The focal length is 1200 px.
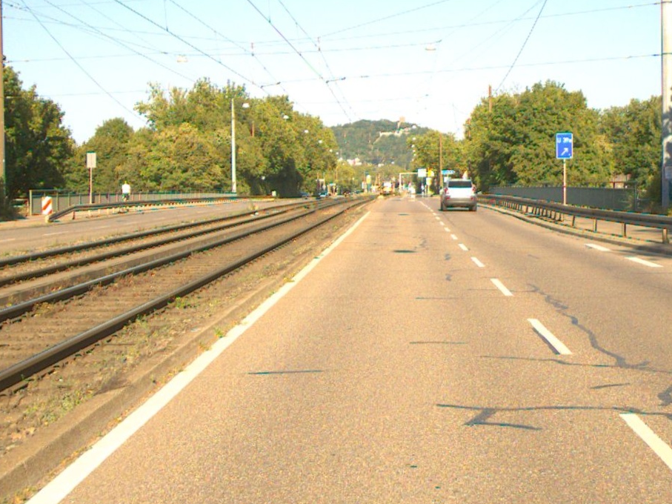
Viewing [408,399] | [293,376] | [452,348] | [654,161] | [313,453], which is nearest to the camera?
[313,453]

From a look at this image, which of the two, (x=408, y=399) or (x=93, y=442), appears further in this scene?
(x=408, y=399)

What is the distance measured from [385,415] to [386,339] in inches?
157

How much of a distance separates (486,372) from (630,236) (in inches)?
893

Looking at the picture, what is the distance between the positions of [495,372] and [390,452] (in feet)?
10.1

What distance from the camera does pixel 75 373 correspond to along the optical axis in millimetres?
10088

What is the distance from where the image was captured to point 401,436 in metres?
7.40

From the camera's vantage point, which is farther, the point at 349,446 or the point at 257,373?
the point at 257,373

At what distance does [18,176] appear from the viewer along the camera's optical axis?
7296 cm

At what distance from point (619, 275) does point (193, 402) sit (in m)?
13.0

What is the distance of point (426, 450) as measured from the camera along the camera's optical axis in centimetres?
700

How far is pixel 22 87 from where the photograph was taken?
76.0m

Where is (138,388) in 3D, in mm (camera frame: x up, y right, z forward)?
(-907, -1376, 8596)

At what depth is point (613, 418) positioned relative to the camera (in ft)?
25.9

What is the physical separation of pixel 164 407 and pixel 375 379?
1.86 meters

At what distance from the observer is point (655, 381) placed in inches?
369

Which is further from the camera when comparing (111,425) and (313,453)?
(111,425)

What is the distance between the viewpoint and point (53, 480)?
6.45m

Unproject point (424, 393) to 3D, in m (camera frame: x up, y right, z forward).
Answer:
(-0.99, 0.65, 8.87)

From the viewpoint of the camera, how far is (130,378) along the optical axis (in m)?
8.78

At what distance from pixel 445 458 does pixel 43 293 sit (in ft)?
36.6

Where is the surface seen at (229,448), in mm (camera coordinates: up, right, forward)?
(-1087, -617, 7129)

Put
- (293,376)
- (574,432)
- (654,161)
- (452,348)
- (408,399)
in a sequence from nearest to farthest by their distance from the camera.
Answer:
(574,432), (408,399), (293,376), (452,348), (654,161)
